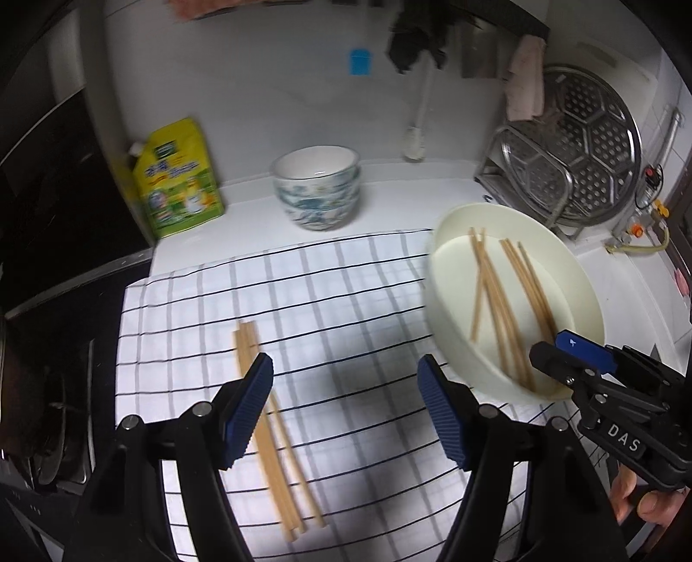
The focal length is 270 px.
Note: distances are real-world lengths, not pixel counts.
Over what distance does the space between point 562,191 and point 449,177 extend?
0.846ft

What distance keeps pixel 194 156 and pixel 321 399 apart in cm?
38.3

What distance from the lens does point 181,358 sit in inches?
10.27

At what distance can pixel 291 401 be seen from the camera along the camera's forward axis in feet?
0.827

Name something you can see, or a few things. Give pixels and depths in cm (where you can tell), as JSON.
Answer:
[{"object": "checked cloth", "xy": [346, 285], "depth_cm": 33.6}, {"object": "dark stove", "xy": [68, 328]}, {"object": "yellow-green refill pouch", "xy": [177, 177], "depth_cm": 32.9}, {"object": "cream round dish", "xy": [450, 346], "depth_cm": 25.3}, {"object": "perforated steamer tray", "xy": [580, 143]}]

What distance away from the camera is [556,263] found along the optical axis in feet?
1.093

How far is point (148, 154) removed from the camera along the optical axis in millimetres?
282

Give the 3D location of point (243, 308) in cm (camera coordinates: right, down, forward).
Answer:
(-12.4, 2.2, 30.7)

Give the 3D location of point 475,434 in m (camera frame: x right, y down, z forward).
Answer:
(0.041, 0.045, 0.067)

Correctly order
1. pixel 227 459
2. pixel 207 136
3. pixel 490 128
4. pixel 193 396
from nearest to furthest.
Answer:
pixel 227 459, pixel 193 396, pixel 207 136, pixel 490 128

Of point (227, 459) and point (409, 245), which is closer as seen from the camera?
point (227, 459)

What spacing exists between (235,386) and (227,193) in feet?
1.331

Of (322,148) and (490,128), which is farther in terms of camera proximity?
(490,128)

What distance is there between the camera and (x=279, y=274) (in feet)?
1.088

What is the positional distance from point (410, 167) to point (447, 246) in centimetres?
21.7

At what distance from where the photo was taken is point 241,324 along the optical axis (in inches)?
11.53

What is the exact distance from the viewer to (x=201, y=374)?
256 mm

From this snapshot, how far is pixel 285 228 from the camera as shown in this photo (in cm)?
39.5
